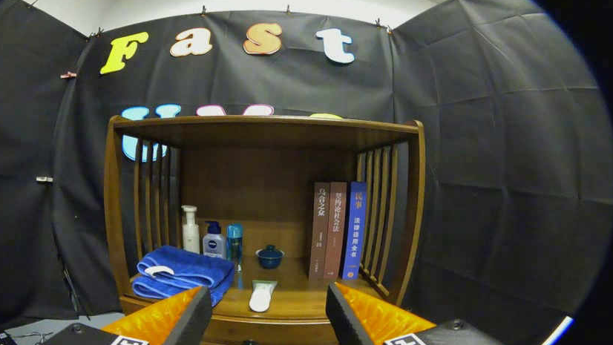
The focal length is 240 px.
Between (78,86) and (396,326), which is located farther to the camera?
(78,86)

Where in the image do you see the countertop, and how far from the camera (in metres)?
(302, 298), 0.425 metres

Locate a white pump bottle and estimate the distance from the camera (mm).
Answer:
(191, 231), 534 mm

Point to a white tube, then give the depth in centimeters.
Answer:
(262,296), 37.5 centimeters

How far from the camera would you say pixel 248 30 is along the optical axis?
1051mm

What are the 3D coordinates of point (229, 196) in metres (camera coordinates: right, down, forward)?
(-0.221, 0.080, 0.673)

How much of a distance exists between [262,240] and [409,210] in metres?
0.445

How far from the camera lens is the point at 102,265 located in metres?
0.863

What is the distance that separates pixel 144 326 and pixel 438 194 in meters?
1.043

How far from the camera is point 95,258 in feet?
2.790

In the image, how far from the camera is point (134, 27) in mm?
945

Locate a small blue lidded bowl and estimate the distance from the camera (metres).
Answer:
(269, 256), 0.570 metres

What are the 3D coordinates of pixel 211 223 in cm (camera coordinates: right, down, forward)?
(-23.9, 14.7, 56.7)

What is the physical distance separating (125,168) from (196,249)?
0.710 m

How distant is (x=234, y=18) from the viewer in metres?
1.053

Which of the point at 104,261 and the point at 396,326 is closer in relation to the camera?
the point at 396,326

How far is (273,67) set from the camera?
1042mm

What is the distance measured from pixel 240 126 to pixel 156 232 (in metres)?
0.373

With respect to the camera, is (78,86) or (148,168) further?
(78,86)

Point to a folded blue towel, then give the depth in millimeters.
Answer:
[181,273], 375 millimeters

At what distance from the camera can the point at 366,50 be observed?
1148 mm

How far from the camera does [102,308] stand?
2.618 feet
